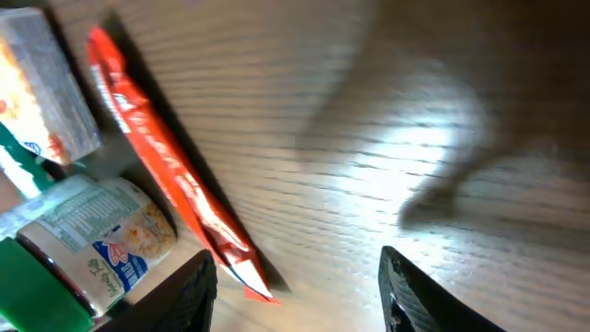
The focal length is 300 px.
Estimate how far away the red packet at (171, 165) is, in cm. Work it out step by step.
Real size ≈ 15.1 cm
Edges: (87, 42), (264, 300)
Size in the image = √((264 − 87)² + (300 − 42)²) = 313 px
Depth = focal length × real size / size in the image = 300 × 15.1 / 313 = 14.5 cm
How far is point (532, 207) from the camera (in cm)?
7.5
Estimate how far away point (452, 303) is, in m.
0.061
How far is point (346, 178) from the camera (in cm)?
10.0
